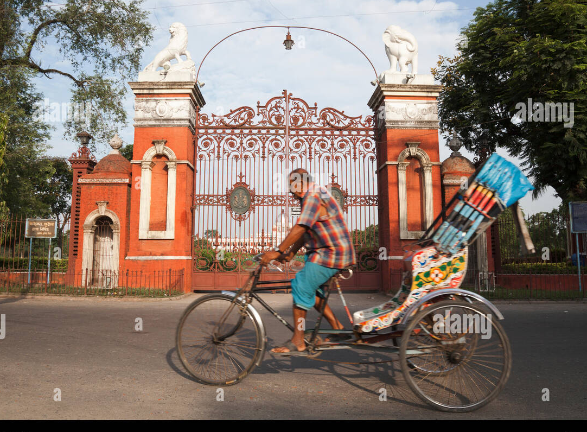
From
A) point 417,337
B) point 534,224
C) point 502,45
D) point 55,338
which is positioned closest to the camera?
point 417,337

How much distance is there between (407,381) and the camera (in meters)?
3.53

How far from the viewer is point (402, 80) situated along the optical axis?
13985 millimetres

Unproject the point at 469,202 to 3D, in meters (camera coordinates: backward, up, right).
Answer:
(-3.87, 0.12, 1.54)

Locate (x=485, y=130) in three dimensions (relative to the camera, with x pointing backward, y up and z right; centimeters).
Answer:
(-1990, 386, 868)

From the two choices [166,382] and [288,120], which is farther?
[288,120]

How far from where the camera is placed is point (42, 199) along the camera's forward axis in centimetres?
3727

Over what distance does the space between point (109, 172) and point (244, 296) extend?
38.7 feet

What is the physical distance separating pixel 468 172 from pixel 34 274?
47.1 feet

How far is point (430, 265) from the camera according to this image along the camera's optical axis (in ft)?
12.6

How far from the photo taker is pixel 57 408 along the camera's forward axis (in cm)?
347

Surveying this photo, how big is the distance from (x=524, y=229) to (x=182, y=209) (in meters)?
10.7

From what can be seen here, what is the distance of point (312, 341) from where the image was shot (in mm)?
3975

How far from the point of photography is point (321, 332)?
3.98m

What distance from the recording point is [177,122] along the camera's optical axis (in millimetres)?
14052

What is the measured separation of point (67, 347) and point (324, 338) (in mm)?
3731

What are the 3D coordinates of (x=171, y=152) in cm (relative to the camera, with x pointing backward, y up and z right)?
(-1381, 197, -375)

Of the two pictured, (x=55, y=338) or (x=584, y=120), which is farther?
(x=584, y=120)

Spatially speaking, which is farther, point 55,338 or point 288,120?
point 288,120

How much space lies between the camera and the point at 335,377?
14.7ft

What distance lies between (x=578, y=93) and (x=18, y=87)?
2093 cm

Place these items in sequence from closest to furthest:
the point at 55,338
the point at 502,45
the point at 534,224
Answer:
1. the point at 55,338
2. the point at 534,224
3. the point at 502,45

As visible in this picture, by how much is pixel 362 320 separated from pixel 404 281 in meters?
0.60
